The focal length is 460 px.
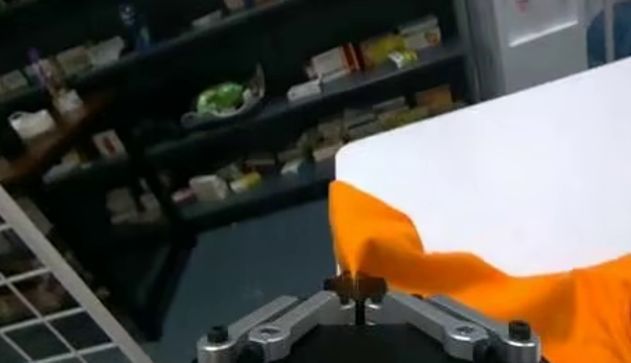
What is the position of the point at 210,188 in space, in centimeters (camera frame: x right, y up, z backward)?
(-47.0, -3.1, -207.8)

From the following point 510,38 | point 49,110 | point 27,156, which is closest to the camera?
point 27,156

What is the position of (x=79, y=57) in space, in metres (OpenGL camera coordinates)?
(-0.942, 0.495, -1.845)

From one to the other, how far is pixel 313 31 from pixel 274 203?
79.8 cm

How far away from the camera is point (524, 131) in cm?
54.3

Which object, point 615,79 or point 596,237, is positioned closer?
point 596,237

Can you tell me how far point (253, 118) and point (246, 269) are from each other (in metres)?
0.600

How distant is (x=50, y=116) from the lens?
62.37 inches

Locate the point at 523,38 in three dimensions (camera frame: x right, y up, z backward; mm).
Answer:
(722, 496, -1543)

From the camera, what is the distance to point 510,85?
5.379 ft

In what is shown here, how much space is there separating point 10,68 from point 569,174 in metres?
2.286

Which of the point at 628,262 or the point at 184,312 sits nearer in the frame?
the point at 628,262

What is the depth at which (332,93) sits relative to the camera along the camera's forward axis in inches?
68.82

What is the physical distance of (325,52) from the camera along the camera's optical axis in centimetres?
193.6

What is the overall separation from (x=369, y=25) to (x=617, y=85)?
4.711 ft

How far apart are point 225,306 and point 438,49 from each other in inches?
49.98

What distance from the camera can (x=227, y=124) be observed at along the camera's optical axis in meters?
1.834

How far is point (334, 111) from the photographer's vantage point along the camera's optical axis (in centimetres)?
200.5

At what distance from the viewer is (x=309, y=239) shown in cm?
186.1

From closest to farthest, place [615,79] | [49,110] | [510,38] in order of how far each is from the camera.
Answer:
1. [615,79]
2. [510,38]
3. [49,110]

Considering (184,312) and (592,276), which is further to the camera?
(184,312)

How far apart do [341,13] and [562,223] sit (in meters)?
1.618

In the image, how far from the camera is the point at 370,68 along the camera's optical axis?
1822mm
